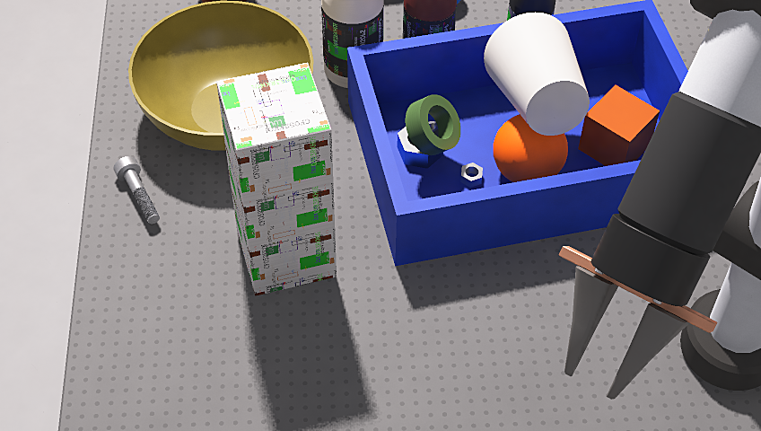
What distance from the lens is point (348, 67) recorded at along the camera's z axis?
1208 mm

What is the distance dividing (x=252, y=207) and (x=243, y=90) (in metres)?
0.094

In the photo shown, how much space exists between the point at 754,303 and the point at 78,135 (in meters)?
1.657

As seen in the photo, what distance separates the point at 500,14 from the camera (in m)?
1.327

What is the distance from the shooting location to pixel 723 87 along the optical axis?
64.2 centimetres

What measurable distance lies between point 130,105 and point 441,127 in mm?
309

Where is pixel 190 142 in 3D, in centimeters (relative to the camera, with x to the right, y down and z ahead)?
(-17.2, -6.6, 116.2)

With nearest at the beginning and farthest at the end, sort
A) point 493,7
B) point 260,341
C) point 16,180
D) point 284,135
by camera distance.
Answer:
point 284,135
point 260,341
point 493,7
point 16,180

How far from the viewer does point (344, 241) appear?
1.152 meters

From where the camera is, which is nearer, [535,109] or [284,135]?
[284,135]

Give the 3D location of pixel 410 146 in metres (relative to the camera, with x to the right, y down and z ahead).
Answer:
(0.028, -0.064, 1.189)

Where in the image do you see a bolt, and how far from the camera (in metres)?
[130,175], 1.174 metres

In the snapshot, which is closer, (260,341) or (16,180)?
(260,341)

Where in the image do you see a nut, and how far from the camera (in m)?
(471, 170), 1.193 m

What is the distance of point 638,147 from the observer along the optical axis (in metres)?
1.191

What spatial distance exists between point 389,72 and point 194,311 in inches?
11.69

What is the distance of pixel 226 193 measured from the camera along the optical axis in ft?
3.885

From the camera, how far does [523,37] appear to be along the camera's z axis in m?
1.131

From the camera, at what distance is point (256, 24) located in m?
1.255
